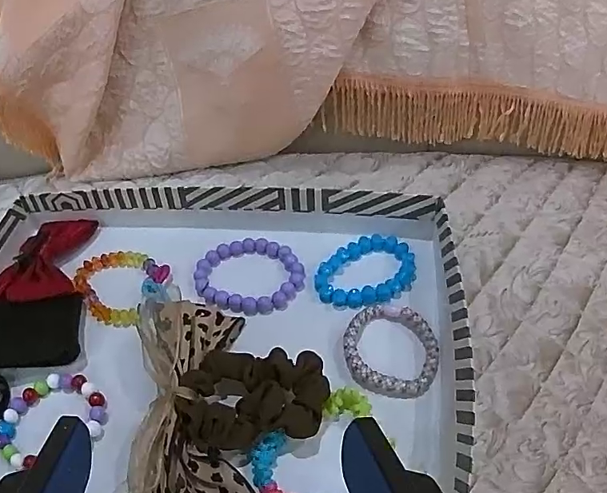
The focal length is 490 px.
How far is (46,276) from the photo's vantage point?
30.0 centimetres

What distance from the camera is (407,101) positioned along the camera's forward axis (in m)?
0.38

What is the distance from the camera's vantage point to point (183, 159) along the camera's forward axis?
0.42 metres

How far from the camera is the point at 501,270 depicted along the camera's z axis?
0.33 meters

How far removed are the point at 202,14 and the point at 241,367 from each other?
0.27m

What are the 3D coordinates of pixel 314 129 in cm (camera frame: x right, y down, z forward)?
(1.2, -9.9, 41.2)

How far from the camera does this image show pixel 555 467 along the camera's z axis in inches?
8.76

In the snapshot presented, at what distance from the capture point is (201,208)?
0.35m

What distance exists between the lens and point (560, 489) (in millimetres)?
213

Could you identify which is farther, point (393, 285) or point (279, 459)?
point (393, 285)

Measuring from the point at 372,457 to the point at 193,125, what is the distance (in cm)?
35.5

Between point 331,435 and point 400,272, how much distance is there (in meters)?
0.12

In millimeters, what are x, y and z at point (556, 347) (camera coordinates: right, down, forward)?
(162, 58, 278)

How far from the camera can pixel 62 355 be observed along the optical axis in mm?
269

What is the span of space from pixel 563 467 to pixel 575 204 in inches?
9.25

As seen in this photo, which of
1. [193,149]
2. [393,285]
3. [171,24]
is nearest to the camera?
[393,285]

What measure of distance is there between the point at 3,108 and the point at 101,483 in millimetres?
334

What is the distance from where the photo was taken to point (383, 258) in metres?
0.33

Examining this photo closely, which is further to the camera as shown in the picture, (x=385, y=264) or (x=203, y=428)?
(x=385, y=264)

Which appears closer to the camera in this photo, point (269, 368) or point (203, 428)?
point (203, 428)

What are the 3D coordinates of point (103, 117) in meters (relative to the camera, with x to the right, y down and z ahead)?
(-0.176, -0.121, 0.411)

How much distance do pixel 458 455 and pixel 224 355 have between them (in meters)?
0.13

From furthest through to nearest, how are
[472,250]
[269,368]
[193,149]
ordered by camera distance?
1. [193,149]
2. [472,250]
3. [269,368]
